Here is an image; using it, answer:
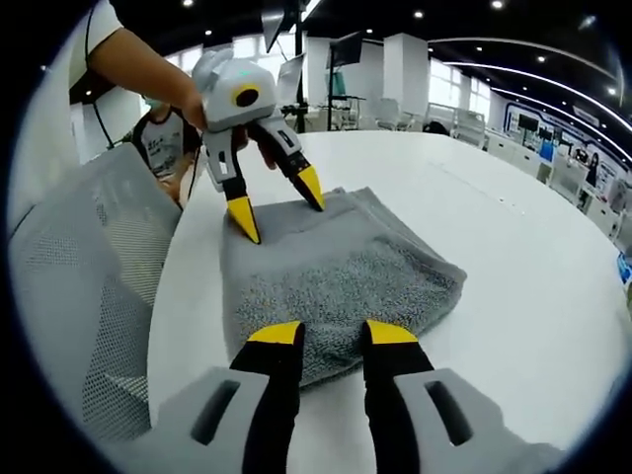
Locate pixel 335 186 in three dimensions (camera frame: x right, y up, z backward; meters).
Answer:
(0.014, 0.082, -0.364)

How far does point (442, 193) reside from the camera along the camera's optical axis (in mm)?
350

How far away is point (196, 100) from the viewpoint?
0.559 feet

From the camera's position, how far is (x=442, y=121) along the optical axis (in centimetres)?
231.0

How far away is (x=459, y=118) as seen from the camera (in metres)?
2.191

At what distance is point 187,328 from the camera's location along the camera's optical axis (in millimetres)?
145

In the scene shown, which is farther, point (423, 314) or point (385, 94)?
point (385, 94)

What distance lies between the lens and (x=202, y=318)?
0.156m

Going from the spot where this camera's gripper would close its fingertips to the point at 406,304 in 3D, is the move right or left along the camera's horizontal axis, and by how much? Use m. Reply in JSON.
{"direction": "right", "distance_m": 0.041}

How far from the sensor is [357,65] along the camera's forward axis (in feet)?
11.649

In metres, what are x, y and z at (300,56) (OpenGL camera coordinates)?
(-0.116, 0.766, -0.665)

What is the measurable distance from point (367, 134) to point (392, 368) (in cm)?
86.1

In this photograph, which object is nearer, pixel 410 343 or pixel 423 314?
pixel 410 343

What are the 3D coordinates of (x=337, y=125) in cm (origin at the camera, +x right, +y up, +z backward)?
(11.9, 129.4, -230.3)

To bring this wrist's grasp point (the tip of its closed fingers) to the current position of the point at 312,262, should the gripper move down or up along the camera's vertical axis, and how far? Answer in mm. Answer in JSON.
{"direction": "up", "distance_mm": 32}

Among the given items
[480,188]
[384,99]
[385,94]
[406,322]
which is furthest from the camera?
[385,94]

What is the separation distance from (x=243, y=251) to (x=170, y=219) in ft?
0.673

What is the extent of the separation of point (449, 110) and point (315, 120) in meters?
1.934

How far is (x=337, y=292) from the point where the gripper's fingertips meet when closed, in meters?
0.019

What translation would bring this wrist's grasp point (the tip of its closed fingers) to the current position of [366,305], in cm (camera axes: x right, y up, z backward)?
(1.5, 0.7, -0.2)

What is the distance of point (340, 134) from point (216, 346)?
2.644ft

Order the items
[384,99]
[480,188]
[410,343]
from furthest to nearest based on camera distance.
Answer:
[384,99] > [480,188] > [410,343]

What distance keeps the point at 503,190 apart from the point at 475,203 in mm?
196

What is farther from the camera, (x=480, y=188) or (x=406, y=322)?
(x=480, y=188)

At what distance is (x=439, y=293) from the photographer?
12.8cm

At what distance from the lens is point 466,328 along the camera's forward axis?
0.461ft

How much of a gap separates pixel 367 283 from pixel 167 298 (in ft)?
0.673
